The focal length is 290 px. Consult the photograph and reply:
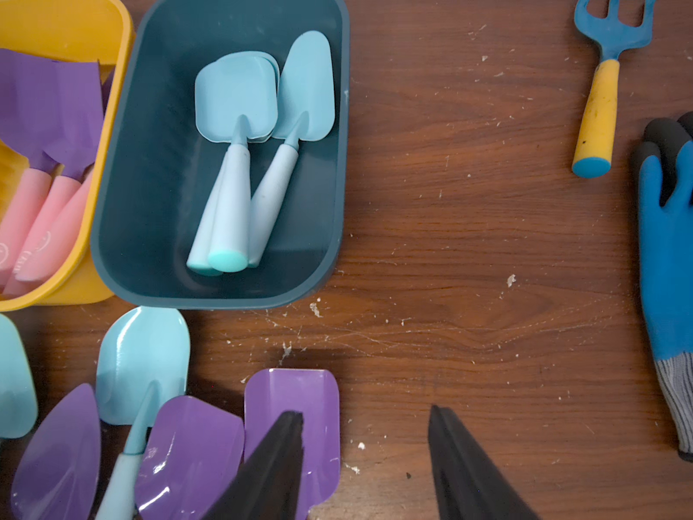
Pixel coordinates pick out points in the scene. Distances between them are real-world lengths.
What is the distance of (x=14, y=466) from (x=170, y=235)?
0.643ft

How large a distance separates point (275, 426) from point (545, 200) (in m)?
0.28

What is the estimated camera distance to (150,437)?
0.23 m

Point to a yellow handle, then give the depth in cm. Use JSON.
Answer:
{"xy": [597, 117], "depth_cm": 24.6}

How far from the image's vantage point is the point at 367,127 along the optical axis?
28.3 cm

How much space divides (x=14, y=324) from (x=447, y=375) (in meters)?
0.37

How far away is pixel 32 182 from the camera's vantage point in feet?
0.86

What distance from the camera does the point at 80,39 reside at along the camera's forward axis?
0.27 metres

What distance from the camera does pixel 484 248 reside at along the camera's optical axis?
24.8 centimetres

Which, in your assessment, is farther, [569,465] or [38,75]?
[38,75]

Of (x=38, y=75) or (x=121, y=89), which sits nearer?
(x=121, y=89)

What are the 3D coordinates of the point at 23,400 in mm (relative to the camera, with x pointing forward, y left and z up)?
(233, 251, -102)

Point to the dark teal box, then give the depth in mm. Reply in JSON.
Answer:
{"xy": [142, 203], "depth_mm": 228}

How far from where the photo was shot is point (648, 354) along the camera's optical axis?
219 mm

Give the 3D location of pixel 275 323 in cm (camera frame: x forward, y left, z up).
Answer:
(24.3, 5.8, -5.0)

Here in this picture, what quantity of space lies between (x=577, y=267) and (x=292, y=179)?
0.834 ft

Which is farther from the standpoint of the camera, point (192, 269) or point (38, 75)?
point (38, 75)

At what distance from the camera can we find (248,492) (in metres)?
0.06

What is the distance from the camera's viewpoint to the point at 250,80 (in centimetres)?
26.7
